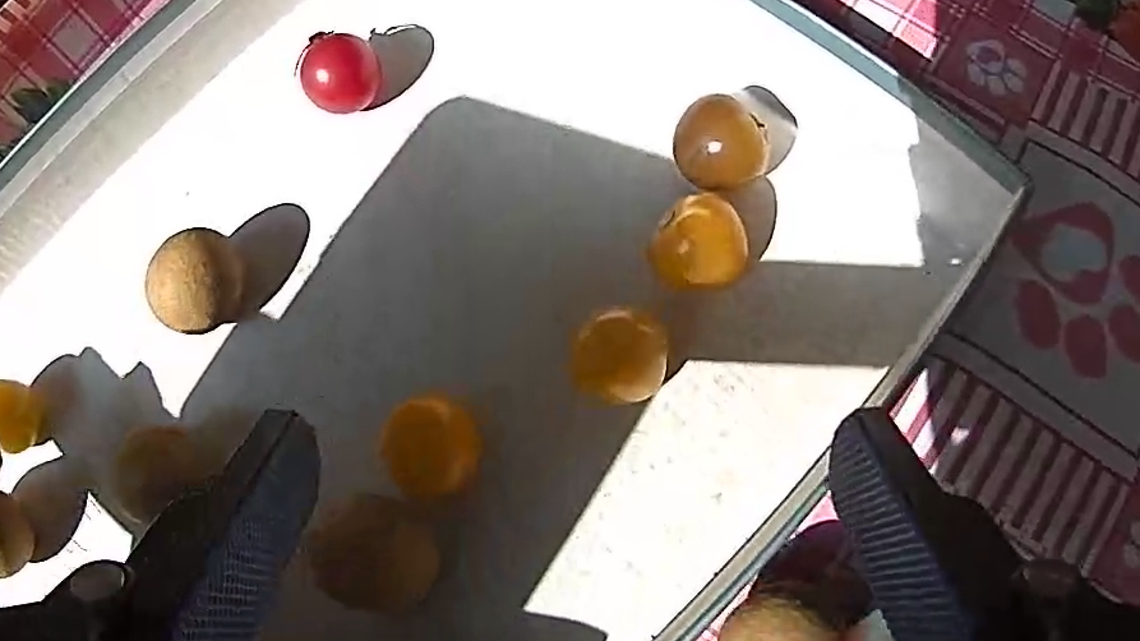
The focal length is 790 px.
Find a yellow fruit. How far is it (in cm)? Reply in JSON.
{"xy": [432, 446], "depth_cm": 15.1}
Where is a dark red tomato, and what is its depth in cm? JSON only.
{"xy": [338, 65], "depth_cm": 19.7}
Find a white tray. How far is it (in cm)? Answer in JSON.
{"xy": [480, 210], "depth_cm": 19.2}
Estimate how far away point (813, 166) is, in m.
0.185
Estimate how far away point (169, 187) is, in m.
0.210
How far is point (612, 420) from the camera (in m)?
0.165
